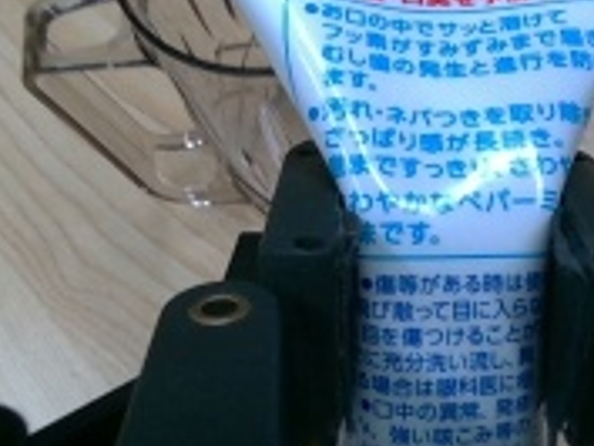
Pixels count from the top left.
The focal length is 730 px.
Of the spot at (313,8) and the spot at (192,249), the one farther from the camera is the spot at (192,249).
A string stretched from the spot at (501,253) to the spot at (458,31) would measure 2.7 cm.
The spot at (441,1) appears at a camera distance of 8.6 cm.
